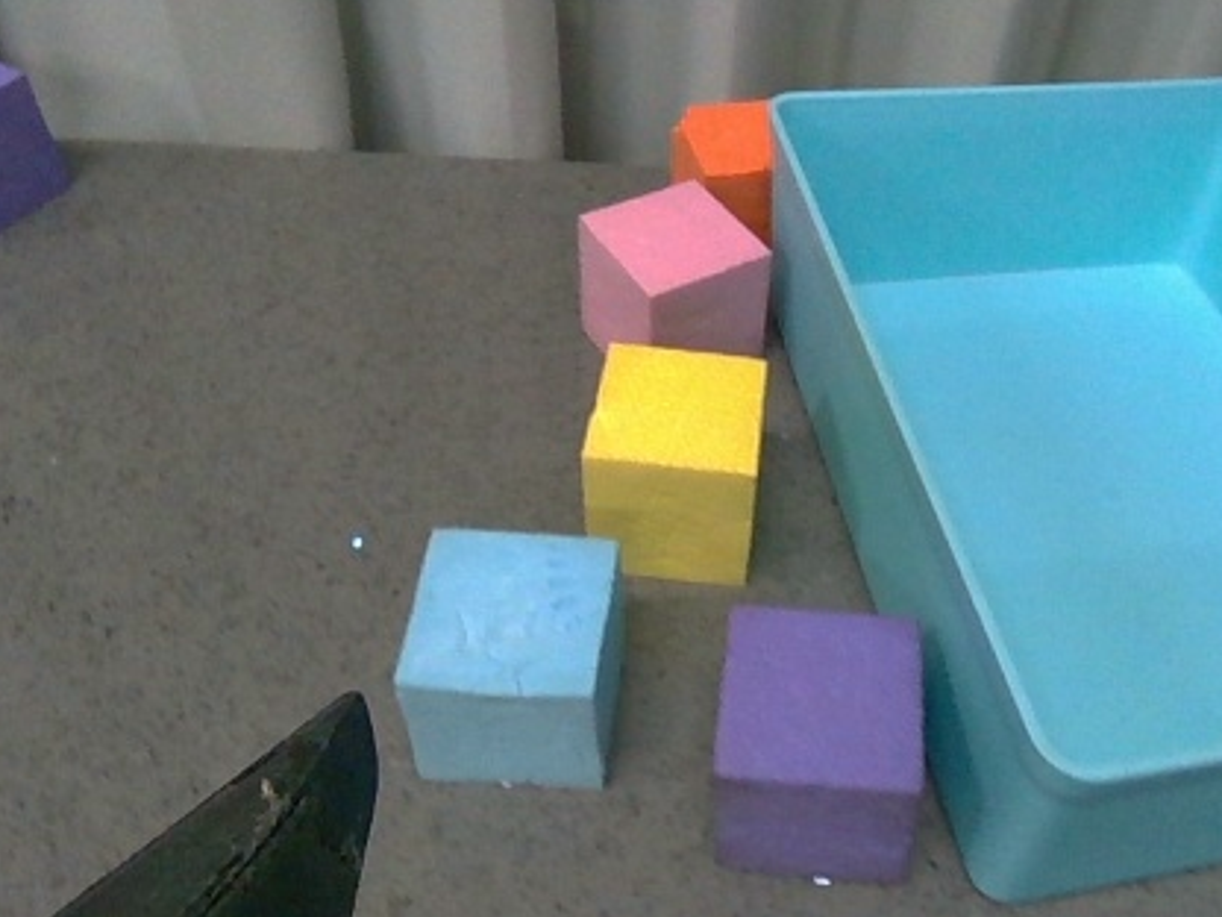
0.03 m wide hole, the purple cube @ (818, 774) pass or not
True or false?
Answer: false
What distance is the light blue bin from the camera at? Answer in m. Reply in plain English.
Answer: 0.495 m.
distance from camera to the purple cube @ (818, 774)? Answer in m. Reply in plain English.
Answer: Maybe 0.317 m.
